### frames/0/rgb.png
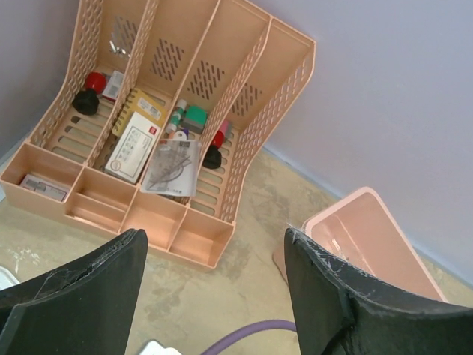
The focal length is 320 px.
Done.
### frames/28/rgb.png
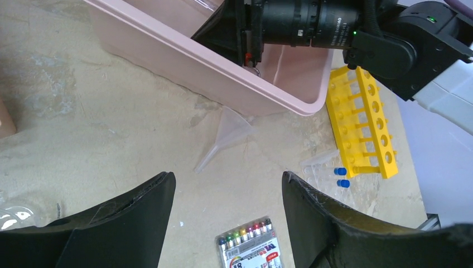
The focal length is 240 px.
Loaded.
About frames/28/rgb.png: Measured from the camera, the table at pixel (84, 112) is 29.7 cm away.
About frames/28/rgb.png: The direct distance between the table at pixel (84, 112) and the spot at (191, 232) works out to 21.5 cm.
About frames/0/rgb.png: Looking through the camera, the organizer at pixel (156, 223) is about 52.7 cm away.
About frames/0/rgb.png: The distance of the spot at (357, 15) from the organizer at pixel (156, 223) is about 44.1 cm.
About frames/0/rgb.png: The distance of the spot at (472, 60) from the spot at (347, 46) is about 17.6 cm.
